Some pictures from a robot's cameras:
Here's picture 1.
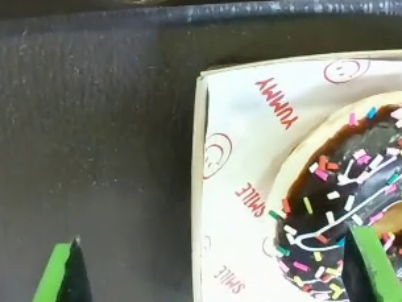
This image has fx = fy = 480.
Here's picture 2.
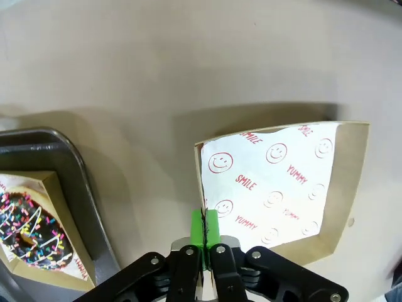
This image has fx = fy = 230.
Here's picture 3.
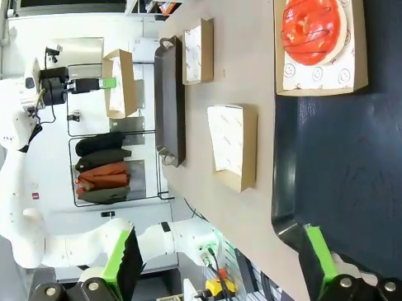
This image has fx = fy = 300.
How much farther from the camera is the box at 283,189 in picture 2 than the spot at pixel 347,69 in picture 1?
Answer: 0.030 meters
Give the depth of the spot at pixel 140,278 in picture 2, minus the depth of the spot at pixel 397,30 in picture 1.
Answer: -0.093 meters
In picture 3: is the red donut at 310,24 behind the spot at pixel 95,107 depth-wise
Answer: no
